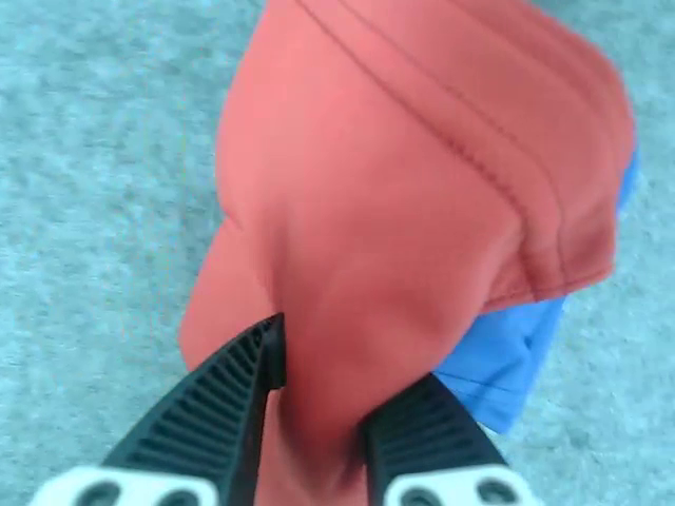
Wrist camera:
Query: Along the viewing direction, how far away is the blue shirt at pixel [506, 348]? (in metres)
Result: Roughly 0.221 metres.
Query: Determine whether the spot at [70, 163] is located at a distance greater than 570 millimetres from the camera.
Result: no
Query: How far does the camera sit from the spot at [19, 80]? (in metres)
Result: Around 0.227 metres.
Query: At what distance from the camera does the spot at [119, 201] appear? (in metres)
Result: Estimated at 0.243 metres.
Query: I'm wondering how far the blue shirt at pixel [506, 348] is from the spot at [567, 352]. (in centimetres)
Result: I get 9.6 centimetres.
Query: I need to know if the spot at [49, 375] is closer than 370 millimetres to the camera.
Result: yes
